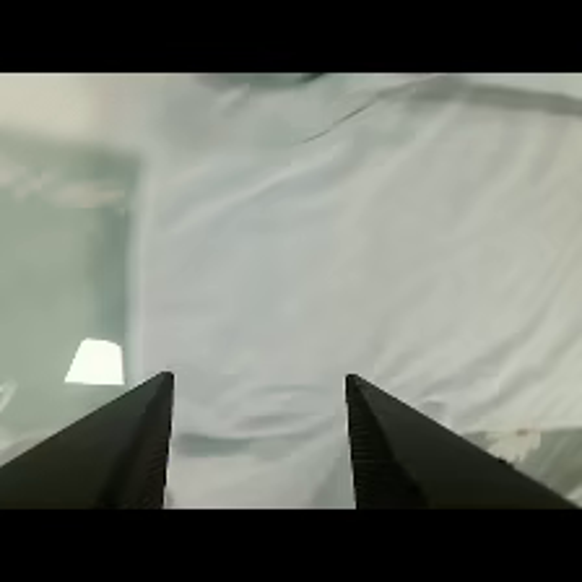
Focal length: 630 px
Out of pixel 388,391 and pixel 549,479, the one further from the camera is pixel 549,479.
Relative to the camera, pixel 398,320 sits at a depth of 0.36 metres.
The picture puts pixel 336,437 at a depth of 0.38 metres.
